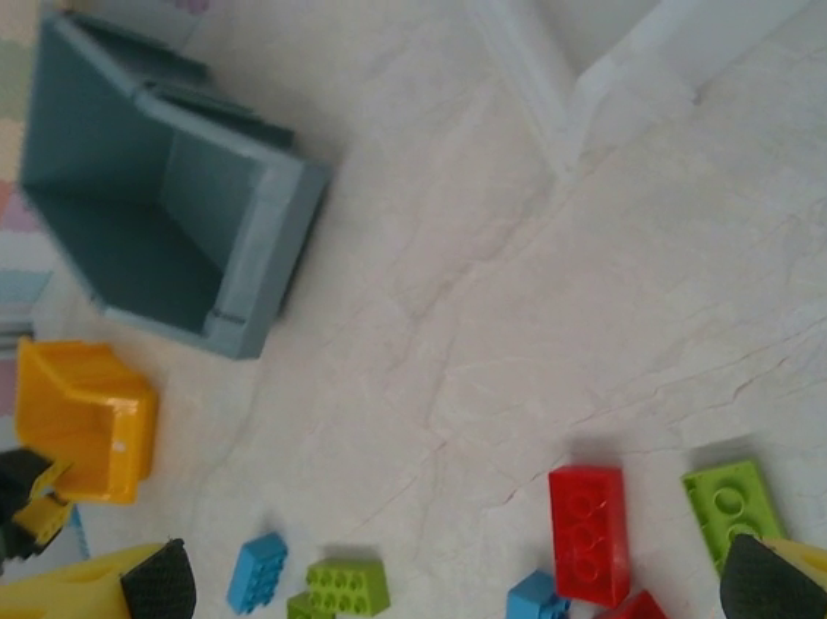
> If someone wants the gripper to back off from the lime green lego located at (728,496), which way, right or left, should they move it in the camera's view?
Left
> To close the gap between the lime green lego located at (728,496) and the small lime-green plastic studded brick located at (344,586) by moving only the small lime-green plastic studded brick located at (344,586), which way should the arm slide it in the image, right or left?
Right
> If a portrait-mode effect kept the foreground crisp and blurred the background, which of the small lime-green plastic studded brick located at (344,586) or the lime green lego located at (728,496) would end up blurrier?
The small lime-green plastic studded brick
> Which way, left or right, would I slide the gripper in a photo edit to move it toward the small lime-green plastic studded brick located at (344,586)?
Left
